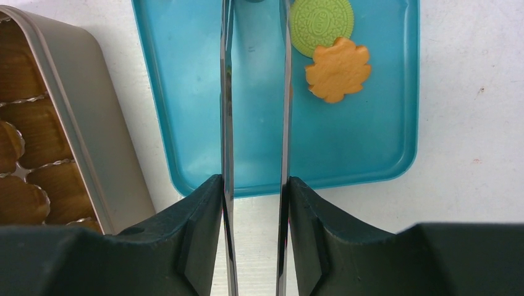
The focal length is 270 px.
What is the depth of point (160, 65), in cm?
19.7
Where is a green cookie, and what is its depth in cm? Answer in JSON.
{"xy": [322, 18], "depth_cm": 17.4}
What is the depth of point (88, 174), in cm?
16.1
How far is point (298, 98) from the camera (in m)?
0.198
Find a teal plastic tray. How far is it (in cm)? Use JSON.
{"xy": [353, 135], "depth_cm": 20.2}
